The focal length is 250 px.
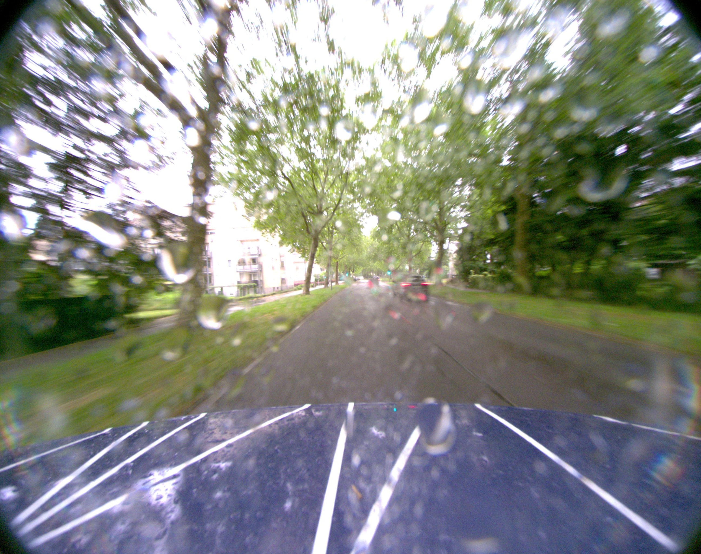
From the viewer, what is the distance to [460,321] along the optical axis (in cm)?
839

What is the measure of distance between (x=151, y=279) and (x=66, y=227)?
3768 millimetres

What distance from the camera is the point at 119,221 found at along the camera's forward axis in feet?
34.8

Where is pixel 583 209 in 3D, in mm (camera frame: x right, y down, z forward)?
(13145, -3981, 13959)

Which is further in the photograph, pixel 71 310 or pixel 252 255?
pixel 252 255

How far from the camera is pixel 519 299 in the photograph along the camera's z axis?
11.6 meters

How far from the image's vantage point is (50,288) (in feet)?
34.4

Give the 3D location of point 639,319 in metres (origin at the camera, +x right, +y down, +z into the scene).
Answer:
(8.02, 1.11, 6.86)

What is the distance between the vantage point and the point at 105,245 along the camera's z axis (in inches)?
435

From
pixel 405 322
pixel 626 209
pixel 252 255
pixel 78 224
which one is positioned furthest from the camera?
pixel 252 255

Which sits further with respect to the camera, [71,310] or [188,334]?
[71,310]

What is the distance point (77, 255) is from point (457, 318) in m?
18.1

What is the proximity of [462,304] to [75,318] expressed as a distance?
54.3ft

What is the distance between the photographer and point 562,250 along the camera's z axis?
13311mm

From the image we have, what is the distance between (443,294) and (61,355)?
700 inches

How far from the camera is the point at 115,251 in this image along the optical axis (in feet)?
39.9

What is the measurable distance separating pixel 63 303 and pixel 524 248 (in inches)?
807

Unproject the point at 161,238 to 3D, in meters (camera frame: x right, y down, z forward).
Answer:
(-9.24, -2.01, 11.91)

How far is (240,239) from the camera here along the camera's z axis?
4182 centimetres

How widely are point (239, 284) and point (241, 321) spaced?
1181 inches

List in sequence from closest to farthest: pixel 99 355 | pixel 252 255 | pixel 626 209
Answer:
pixel 99 355
pixel 626 209
pixel 252 255

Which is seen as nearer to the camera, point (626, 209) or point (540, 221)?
point (540, 221)

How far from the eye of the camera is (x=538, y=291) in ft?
64.6
